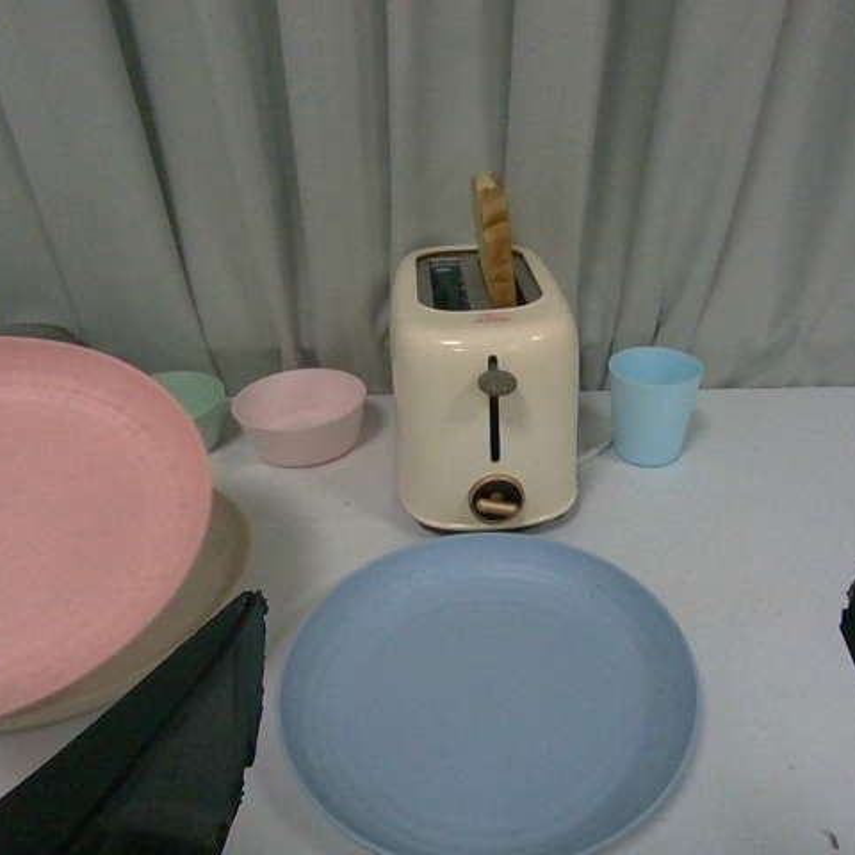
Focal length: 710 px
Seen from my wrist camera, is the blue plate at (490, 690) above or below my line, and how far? Down: 0.251 m
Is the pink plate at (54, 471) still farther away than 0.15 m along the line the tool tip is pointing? Yes
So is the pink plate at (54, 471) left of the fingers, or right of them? Left
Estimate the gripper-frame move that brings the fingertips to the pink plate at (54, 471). Left: 0.248 m, down: 0.151 m, forward: 0.265 m
